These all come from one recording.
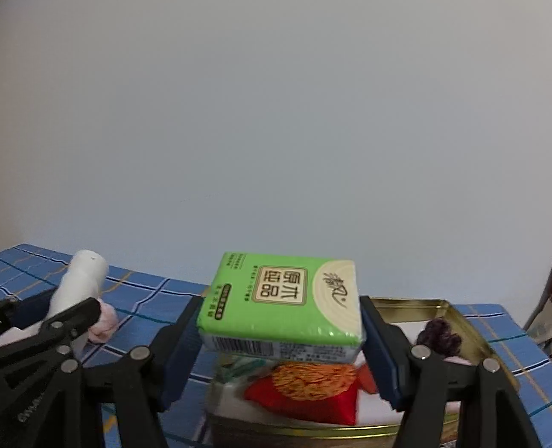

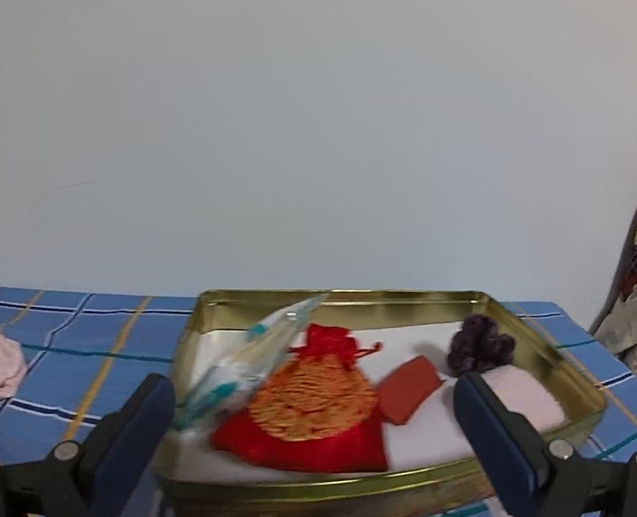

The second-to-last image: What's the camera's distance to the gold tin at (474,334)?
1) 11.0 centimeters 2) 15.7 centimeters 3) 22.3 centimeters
3
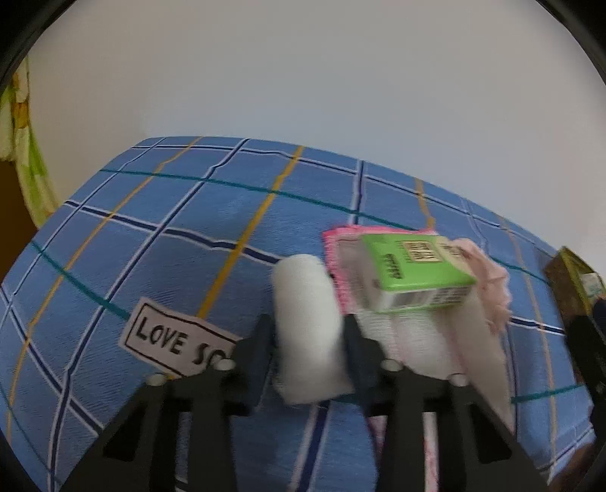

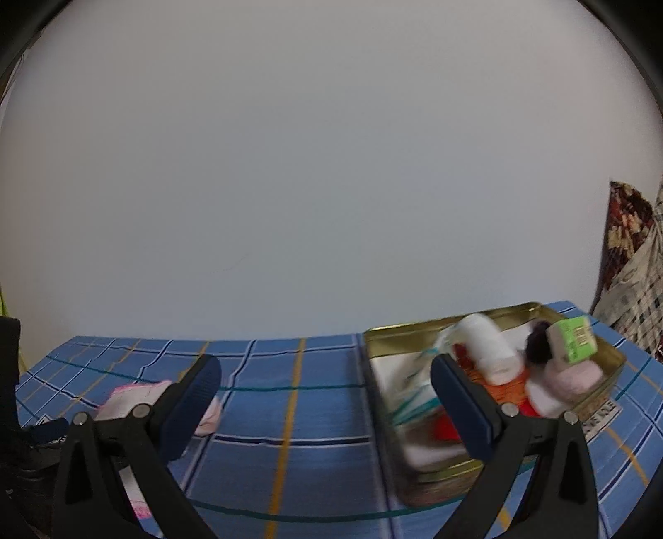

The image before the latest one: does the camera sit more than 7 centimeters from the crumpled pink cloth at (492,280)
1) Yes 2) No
1
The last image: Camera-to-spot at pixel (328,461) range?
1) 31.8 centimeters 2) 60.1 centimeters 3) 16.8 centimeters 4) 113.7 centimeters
3
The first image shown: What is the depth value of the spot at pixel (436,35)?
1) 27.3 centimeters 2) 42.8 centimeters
1
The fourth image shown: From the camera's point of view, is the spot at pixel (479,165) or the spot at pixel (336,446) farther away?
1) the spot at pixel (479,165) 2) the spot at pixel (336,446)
1
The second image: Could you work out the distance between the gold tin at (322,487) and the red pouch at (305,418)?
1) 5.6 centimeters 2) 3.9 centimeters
2
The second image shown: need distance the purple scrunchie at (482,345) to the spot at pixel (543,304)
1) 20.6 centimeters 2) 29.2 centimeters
2
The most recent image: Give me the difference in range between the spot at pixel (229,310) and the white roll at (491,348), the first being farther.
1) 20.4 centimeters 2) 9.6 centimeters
1
